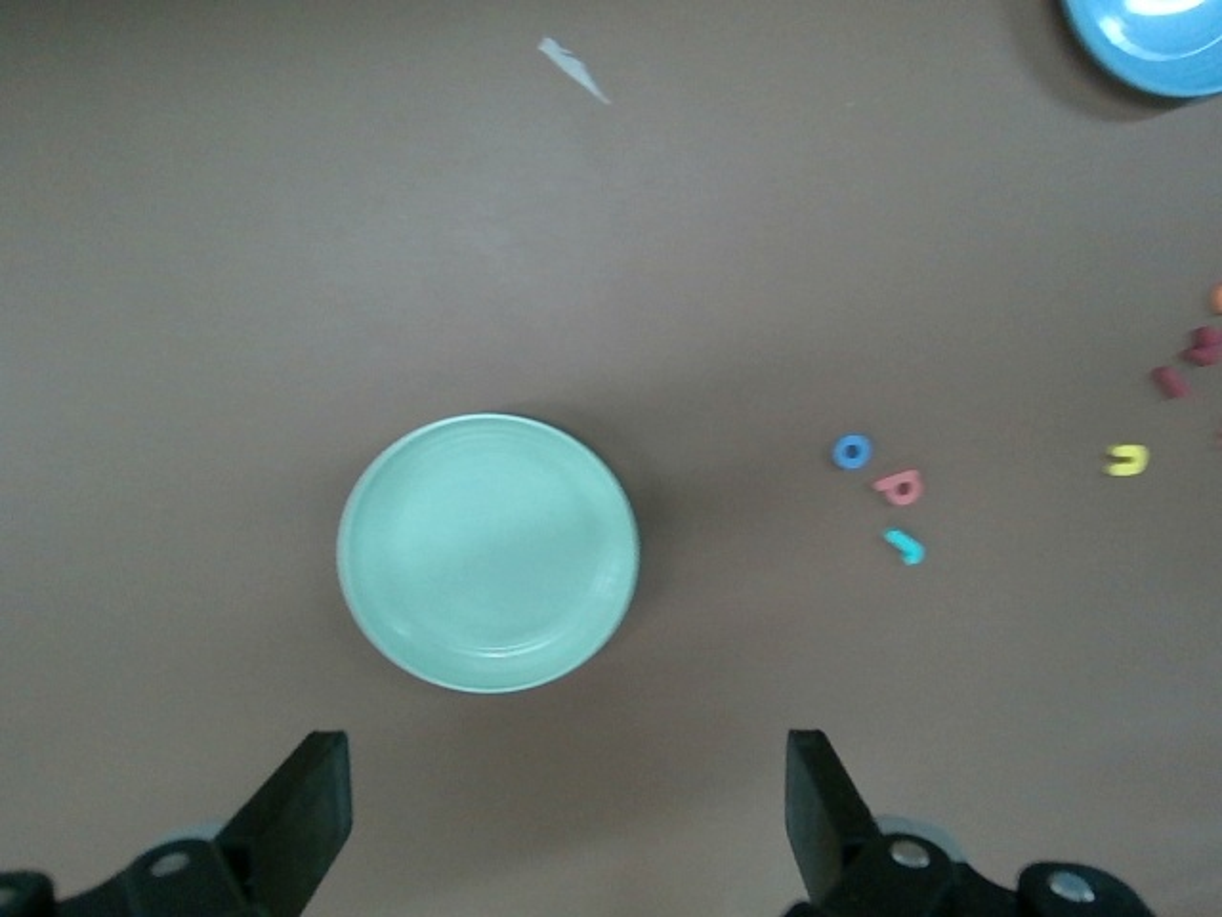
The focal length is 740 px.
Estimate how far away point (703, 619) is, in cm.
55.3
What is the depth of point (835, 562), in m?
0.554
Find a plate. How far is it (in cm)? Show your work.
Pixel: (489, 549)
Endpoints: (338, 554), (638, 554)
Size in the image = 638 − 338 = 300 px
Physical size ≈ 20.1 cm
Distance = focal length × physical size / size in the image = 740 × 20.1 / 300 = 49.6 cm
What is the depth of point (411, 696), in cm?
54.3
